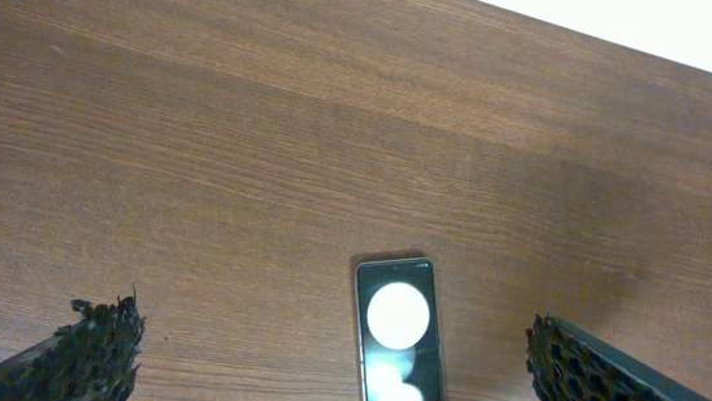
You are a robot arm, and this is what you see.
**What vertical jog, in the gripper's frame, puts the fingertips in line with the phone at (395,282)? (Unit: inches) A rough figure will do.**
7 inches down.

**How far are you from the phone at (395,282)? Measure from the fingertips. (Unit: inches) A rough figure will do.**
Approximately 11 inches.

